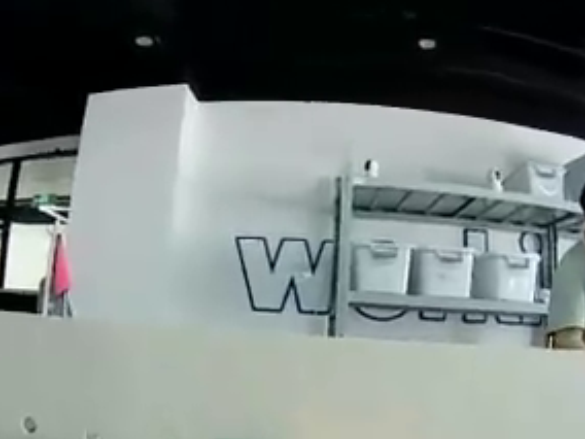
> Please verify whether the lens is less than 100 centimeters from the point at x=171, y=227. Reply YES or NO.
NO
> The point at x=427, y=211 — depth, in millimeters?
2589 millimeters
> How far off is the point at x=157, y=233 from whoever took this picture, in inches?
97.6 inches
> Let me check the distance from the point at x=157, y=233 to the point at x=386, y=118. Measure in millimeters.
1649 millimeters
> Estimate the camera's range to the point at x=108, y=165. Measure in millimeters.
2610 millimeters
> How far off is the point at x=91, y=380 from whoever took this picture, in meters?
0.116 meters
